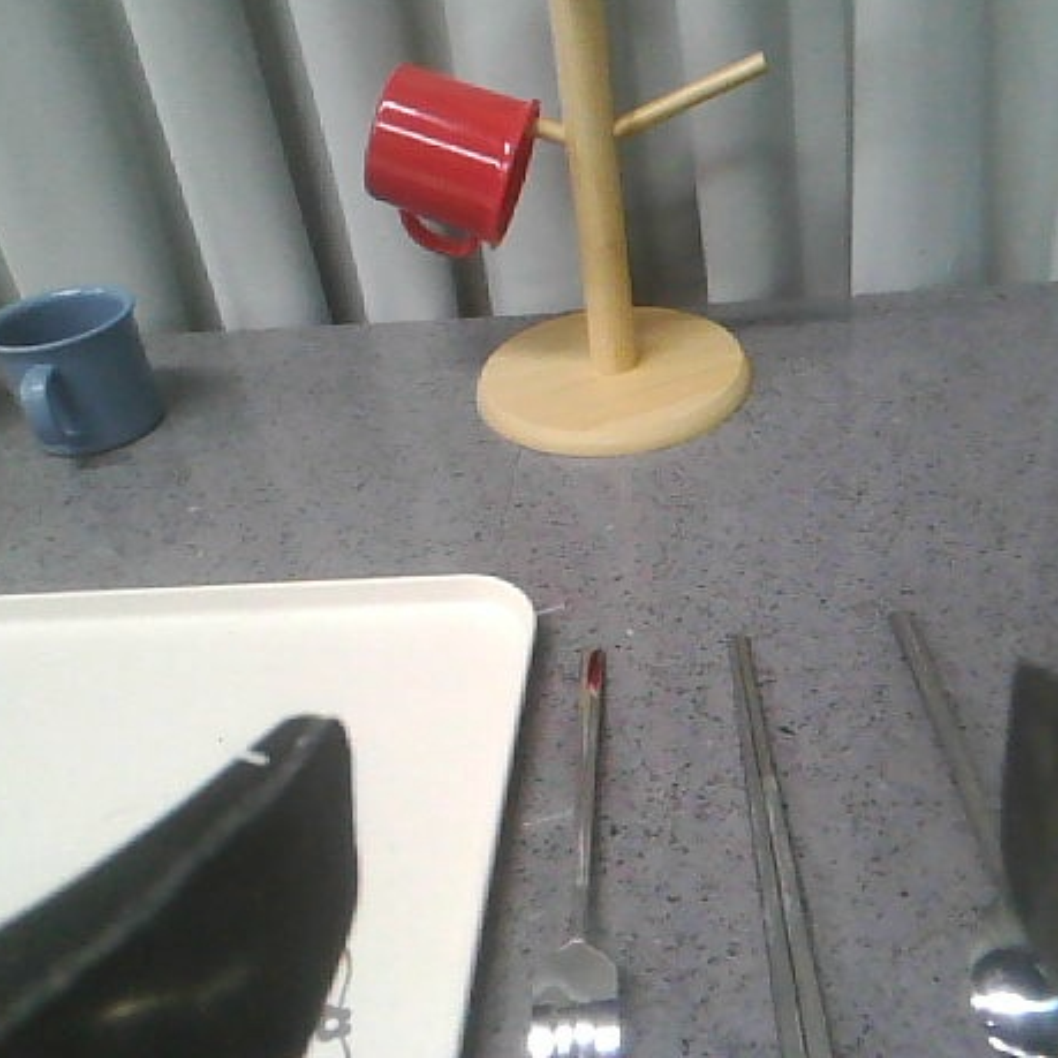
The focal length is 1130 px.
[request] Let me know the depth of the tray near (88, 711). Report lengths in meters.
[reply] 0.428 m.
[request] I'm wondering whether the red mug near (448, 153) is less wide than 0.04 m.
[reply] No.
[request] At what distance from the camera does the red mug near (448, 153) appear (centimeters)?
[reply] 51.6 cm.
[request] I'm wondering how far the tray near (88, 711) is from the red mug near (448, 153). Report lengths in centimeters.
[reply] 27.7 cm.
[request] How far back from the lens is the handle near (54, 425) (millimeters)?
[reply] 572 mm.
